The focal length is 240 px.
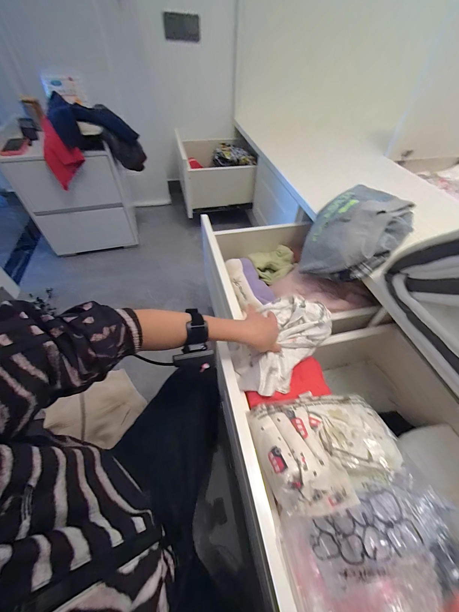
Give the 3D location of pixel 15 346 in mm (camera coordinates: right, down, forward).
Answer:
(-184, 35, 206)

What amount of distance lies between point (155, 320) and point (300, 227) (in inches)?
28.83

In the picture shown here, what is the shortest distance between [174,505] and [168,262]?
966 millimetres

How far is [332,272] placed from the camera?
63.1 cm

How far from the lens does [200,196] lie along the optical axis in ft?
4.11

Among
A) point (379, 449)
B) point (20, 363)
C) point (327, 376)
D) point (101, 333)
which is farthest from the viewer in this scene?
point (327, 376)

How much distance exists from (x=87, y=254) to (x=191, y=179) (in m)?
0.65

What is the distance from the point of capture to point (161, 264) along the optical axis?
3.827 feet

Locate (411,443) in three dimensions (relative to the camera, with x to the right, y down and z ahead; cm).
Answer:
(39.5, 29.9, 51.7)

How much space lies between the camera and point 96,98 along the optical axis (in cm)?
99.2

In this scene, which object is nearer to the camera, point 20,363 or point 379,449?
point 20,363

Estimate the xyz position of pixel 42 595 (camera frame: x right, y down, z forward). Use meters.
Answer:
(-0.124, 0.191, 0.158)

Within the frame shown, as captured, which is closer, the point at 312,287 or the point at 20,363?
the point at 20,363

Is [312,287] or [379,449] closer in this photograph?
[379,449]

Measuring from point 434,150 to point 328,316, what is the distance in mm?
1153

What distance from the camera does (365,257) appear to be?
0.58 metres

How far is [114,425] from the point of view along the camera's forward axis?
69.2 cm

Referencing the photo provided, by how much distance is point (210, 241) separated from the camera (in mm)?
876

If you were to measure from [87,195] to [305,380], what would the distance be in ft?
3.61

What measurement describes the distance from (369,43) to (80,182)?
136.4 cm

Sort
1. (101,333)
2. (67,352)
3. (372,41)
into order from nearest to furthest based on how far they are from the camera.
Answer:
(67,352) → (101,333) → (372,41)

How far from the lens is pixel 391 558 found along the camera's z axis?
0.33 meters

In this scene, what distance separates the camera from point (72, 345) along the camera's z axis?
26.1cm
